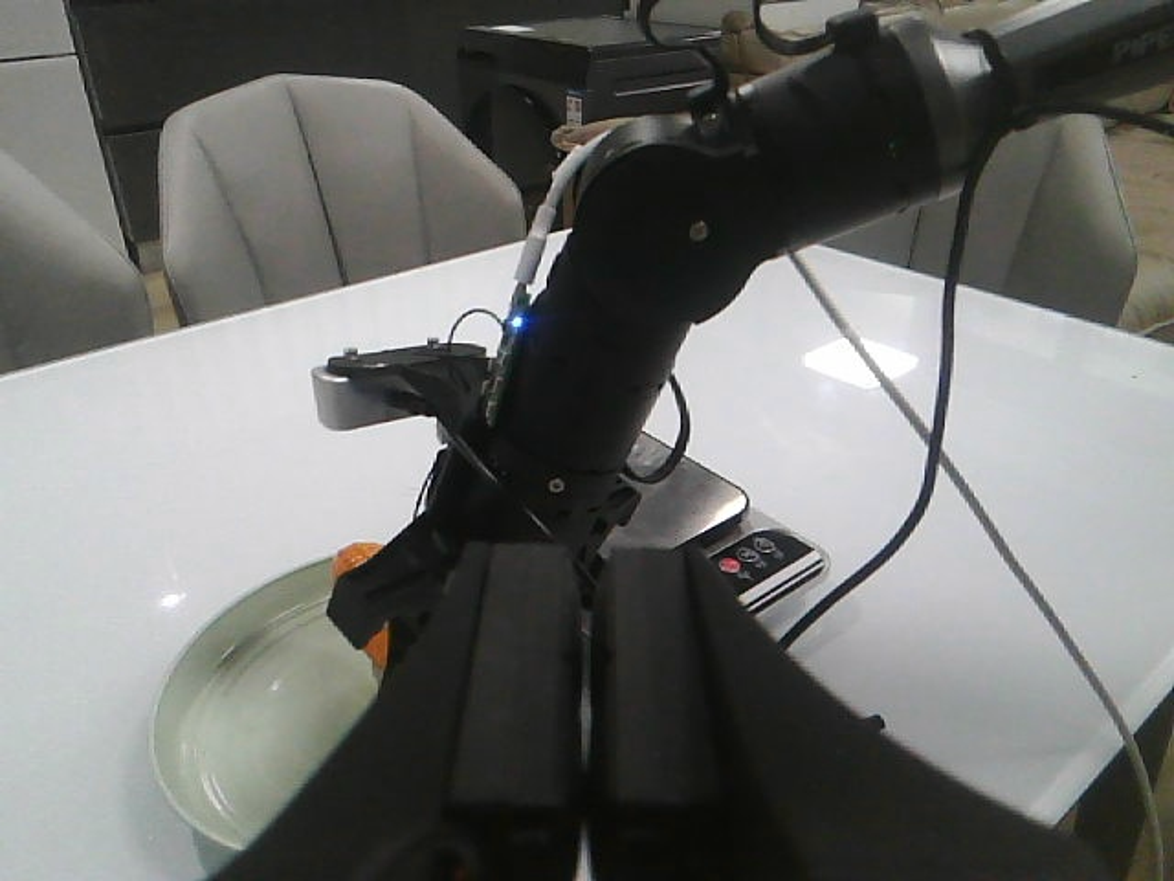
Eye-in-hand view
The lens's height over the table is 0.34 metres.
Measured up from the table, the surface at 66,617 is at 0.00 metres.
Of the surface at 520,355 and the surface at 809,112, the surface at 809,112 is higher.
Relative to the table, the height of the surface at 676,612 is 0.27 metres.
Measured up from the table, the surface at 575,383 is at 0.20 metres.
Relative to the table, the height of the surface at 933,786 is 0.28 metres.
